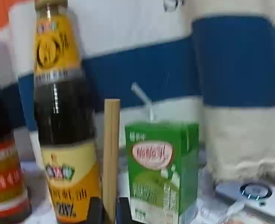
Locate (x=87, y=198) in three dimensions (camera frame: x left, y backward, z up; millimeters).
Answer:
(47, -202, -82)

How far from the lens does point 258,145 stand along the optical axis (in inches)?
5.75

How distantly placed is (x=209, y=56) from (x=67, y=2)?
0.142 m

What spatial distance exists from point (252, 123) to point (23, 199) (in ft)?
0.834

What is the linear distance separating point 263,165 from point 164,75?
0.136 m

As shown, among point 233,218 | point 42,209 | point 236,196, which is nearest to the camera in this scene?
point 233,218

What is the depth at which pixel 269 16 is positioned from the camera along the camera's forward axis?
5.49 inches

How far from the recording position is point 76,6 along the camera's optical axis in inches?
8.40

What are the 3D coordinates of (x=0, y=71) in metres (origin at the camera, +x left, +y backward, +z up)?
(0.175, -0.254, 0.059)

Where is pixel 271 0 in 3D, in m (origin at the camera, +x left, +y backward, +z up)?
(-0.118, -0.155, 0.100)

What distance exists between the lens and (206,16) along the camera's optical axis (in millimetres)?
145

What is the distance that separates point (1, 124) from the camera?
0.218m

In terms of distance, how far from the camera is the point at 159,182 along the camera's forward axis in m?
0.209

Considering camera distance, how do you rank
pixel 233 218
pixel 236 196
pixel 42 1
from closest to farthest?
pixel 42 1
pixel 233 218
pixel 236 196

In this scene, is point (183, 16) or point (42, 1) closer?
point (42, 1)

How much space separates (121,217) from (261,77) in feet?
0.412

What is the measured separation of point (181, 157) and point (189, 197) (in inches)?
1.91

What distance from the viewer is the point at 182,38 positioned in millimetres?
229

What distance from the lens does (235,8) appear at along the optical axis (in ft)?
0.442

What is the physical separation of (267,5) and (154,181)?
18.7cm

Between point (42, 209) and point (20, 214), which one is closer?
point (20, 214)

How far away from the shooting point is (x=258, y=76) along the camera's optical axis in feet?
0.459

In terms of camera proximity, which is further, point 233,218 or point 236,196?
point 236,196
